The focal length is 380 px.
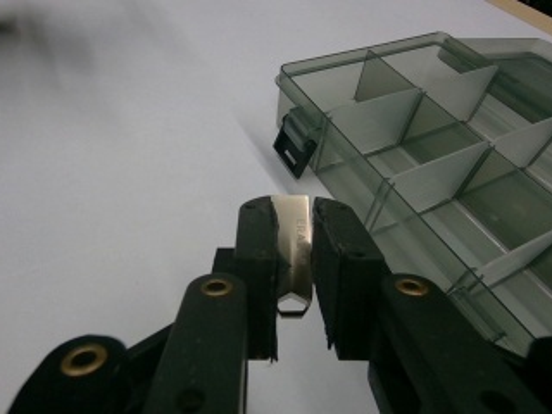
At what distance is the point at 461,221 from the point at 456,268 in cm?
7.3

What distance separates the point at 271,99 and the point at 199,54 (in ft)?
0.257

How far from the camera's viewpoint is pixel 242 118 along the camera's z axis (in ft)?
0.804

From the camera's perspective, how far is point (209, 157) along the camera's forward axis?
0.717 feet

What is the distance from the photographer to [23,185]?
0.193 meters

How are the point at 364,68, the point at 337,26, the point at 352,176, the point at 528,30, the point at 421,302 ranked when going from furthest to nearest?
the point at 528,30
the point at 337,26
the point at 364,68
the point at 352,176
the point at 421,302

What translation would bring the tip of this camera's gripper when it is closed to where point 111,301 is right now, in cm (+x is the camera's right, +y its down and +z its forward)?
(-7.5, 3.4, 4.6)

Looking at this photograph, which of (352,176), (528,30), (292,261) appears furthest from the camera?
(528,30)

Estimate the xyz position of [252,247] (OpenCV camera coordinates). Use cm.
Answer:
(-0.5, 0.8, 7.9)

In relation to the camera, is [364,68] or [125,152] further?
[364,68]

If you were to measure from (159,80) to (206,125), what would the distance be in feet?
0.200

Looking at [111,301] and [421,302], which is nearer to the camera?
[421,302]

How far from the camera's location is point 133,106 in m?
0.243

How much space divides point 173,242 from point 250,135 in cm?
8.9

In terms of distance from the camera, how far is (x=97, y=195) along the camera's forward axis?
19.4cm

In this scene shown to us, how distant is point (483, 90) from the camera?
242 millimetres

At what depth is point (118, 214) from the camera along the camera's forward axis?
7.36 inches

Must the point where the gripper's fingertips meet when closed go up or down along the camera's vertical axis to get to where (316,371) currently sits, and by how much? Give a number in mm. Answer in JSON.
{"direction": "down", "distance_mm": 59}

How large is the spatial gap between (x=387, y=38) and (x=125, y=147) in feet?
0.812

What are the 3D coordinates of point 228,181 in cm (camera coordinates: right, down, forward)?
(-2.7, -1.4, 20.8)

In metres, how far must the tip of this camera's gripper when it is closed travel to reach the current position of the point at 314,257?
0.022

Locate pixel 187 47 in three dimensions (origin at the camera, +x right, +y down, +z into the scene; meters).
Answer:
(-0.071, -0.127, 0.295)

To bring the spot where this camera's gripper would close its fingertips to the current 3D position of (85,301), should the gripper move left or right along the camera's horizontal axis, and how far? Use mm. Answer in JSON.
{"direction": "left", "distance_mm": 86}

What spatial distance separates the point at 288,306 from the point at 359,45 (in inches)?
11.31

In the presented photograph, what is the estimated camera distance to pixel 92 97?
9.64 inches

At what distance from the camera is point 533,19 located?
41.5cm
